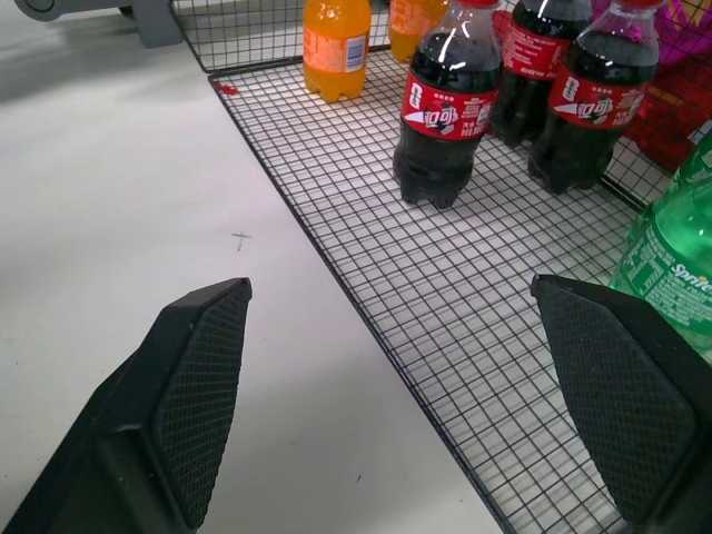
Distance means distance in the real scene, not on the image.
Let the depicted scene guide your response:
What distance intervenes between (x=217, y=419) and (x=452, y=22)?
0.910 feet

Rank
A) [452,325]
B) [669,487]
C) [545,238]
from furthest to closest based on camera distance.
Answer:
[545,238]
[452,325]
[669,487]

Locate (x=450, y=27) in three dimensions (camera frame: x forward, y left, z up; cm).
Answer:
(27.1, -6.2, 14.9)

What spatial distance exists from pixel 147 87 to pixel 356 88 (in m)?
0.21

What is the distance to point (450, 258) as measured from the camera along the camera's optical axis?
0.32 metres

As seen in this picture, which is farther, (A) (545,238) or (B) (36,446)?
(A) (545,238)

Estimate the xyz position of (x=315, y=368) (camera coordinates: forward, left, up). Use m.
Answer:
(0.250, 0.020, -0.060)

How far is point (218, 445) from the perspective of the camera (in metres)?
0.08

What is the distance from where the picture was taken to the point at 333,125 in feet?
1.37

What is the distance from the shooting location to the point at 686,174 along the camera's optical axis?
26.7 centimetres

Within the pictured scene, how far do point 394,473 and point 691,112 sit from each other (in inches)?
15.87

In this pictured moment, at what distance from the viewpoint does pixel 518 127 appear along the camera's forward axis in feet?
1.25

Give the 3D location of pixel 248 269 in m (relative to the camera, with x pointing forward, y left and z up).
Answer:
(0.295, 0.069, -0.003)

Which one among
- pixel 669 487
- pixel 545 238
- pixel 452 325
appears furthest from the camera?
pixel 545 238

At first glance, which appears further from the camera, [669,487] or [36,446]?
[36,446]

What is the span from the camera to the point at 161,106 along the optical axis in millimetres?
419

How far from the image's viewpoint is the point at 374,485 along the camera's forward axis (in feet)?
0.69

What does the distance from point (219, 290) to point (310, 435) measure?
15.9cm

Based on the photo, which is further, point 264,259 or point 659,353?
point 264,259

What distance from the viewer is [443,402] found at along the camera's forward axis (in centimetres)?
24.3

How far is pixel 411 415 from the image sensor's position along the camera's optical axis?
0.24 metres

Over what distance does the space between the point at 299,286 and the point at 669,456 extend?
242 mm

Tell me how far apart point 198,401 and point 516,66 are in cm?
37.1
